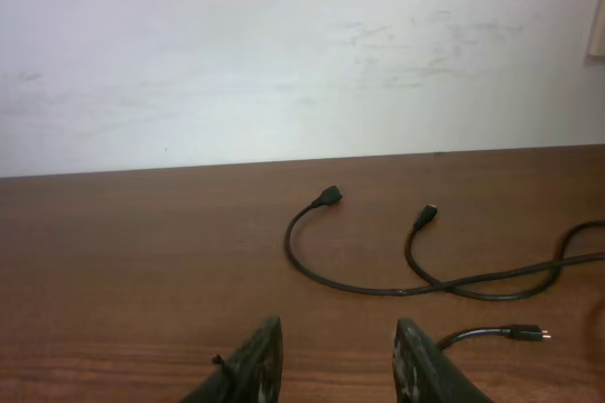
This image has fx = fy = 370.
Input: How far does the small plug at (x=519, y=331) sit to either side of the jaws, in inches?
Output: 5.5 to the right
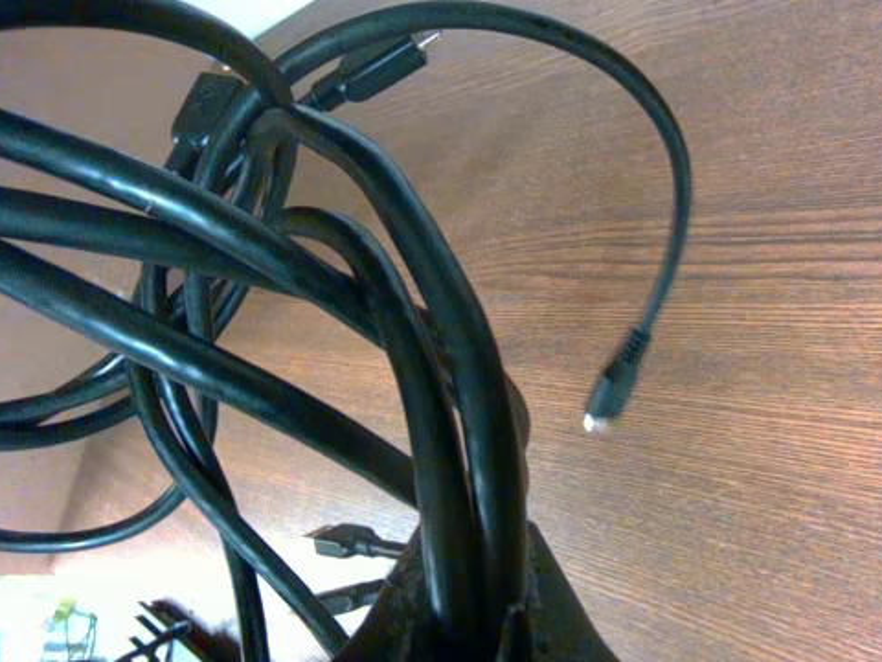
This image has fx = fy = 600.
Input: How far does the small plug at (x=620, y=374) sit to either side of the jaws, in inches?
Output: 2.8 to the right
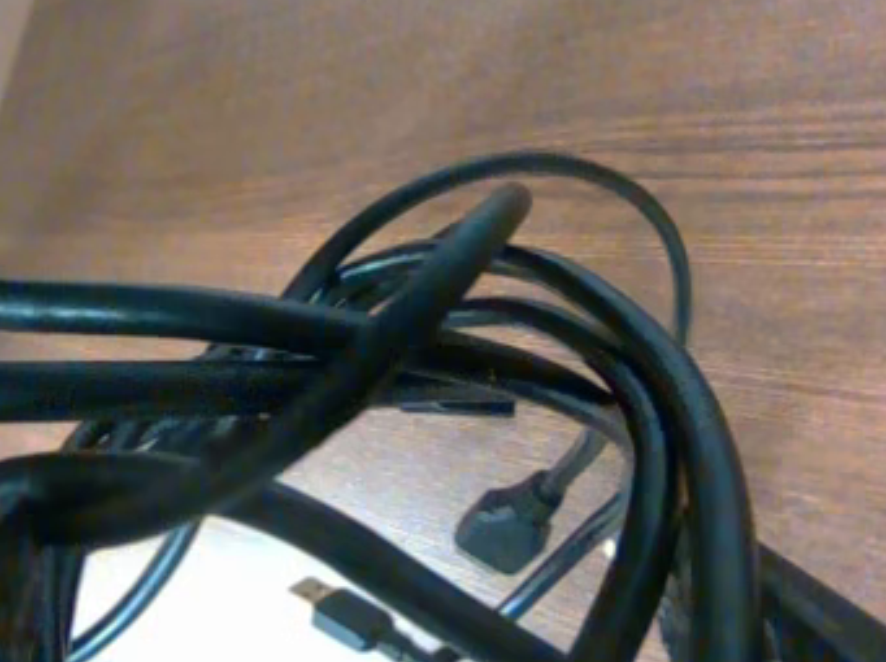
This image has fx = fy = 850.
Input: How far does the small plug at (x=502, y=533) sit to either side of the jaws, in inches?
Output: 2.2 to the right
